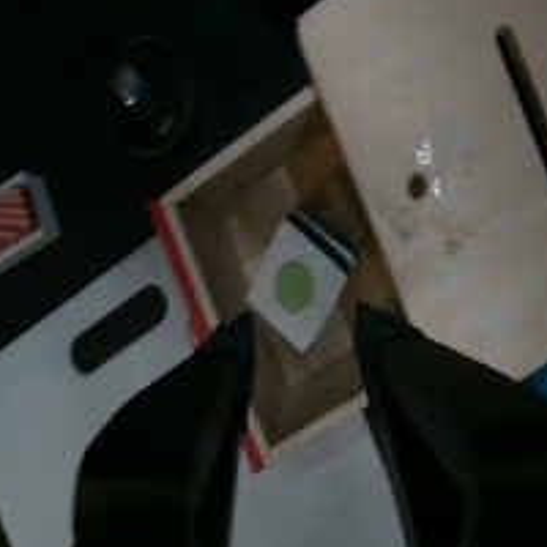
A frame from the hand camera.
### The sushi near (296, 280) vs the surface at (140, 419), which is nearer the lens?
The surface at (140, 419).

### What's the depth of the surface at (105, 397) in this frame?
33.3 centimetres.

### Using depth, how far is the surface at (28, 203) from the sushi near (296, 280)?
22.3 centimetres.

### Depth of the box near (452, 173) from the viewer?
19.6 centimetres.

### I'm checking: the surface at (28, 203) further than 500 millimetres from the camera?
No.

